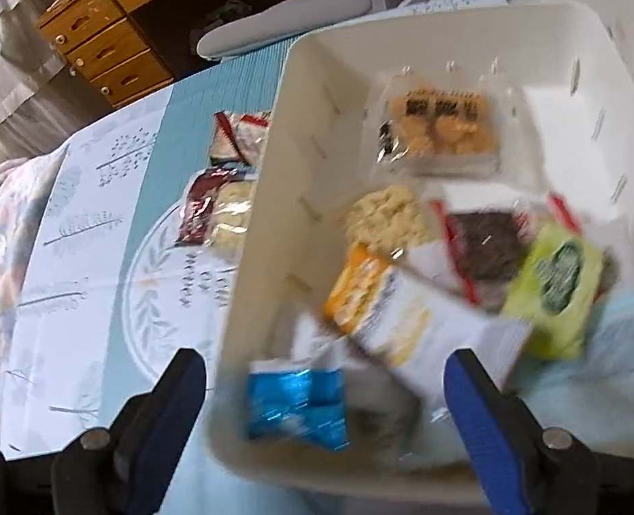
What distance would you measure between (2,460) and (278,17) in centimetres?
53.2

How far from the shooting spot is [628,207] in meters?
0.218

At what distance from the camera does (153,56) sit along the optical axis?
126.6 cm

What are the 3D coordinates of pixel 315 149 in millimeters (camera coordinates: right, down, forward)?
(-1, -87, 326)

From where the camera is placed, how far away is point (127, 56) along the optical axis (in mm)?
1258

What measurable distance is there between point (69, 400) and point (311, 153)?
0.335m

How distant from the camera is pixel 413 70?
0.320 metres

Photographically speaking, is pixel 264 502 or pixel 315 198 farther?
pixel 315 198

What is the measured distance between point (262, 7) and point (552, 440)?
182.2cm

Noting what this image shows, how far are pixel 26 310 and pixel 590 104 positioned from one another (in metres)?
0.647

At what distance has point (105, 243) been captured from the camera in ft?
1.383

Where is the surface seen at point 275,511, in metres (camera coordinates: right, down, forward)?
(-0.029, 0.173, 0.244)

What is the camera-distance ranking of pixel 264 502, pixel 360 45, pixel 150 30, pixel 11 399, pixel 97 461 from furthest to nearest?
1. pixel 150 30
2. pixel 11 399
3. pixel 360 45
4. pixel 264 502
5. pixel 97 461

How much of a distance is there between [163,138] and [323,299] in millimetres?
310

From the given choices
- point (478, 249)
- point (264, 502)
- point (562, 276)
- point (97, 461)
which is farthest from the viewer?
point (264, 502)

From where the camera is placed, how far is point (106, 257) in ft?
1.349

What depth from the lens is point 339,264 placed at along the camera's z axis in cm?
30.2

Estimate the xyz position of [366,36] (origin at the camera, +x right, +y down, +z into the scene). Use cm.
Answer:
(4.0, -17.8, 29.8)

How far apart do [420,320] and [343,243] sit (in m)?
0.127

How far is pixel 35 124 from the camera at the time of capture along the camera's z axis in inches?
53.34

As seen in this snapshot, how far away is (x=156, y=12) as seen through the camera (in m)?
1.245

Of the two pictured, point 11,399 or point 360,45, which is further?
point 11,399
